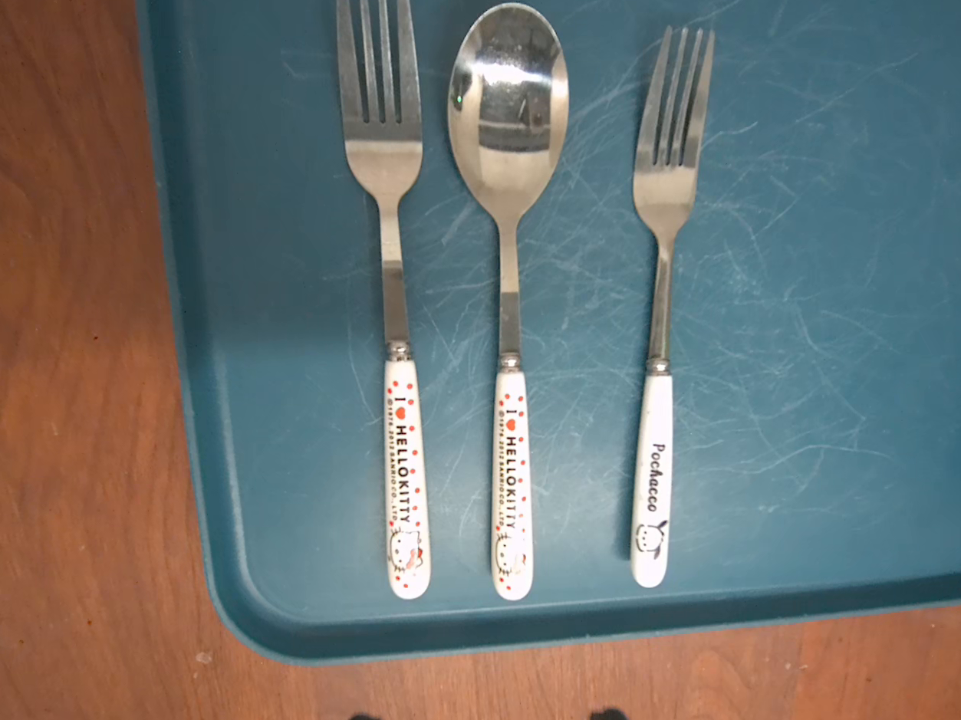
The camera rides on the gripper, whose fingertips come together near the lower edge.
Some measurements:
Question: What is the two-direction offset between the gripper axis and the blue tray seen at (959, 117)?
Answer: Right by 17.2 cm / up by 9.7 cm

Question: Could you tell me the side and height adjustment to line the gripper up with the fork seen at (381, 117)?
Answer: Left by 3.4 cm / up by 9.5 cm

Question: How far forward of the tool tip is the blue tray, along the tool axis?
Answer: 15.6 cm

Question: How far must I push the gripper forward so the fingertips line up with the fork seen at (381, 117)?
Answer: 11.3 cm

